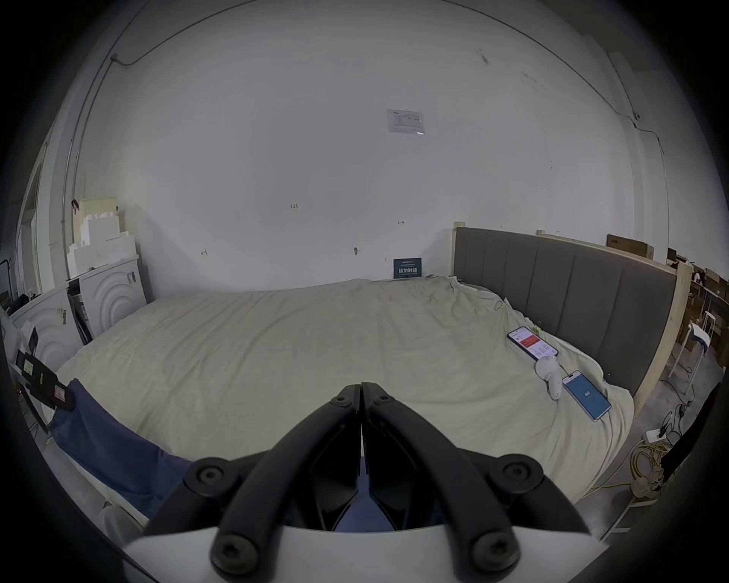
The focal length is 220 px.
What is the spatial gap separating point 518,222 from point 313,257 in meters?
1.45

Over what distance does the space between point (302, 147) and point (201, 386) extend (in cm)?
121.9

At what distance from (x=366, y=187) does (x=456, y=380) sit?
1.06 meters

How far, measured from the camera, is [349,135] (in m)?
1.02

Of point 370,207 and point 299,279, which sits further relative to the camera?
point 299,279

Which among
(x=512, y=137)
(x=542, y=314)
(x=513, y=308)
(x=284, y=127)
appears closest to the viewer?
(x=542, y=314)

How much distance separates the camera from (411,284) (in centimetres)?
111.8

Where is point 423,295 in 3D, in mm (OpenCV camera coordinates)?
(261, 16, 929)

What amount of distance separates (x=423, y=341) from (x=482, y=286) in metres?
0.51

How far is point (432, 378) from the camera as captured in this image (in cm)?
45.1

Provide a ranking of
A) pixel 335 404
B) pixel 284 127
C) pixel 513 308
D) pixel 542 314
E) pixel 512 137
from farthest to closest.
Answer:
pixel 512 137
pixel 284 127
pixel 513 308
pixel 542 314
pixel 335 404

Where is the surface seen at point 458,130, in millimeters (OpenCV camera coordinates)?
(600, -1032, 1039)

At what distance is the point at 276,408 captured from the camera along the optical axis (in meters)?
0.38

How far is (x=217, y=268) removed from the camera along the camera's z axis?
1164 mm

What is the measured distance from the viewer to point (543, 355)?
435mm

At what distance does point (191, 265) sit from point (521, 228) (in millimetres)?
2338

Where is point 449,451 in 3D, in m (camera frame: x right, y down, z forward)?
(0.026, 0.049, 0.051)

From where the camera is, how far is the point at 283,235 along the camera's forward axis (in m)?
1.16

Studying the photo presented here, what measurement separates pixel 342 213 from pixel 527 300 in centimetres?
99.4

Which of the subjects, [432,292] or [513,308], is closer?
[513,308]

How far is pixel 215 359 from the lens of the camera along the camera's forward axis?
1.673ft

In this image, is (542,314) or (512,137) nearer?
(542,314)

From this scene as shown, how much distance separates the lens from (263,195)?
1.07 meters
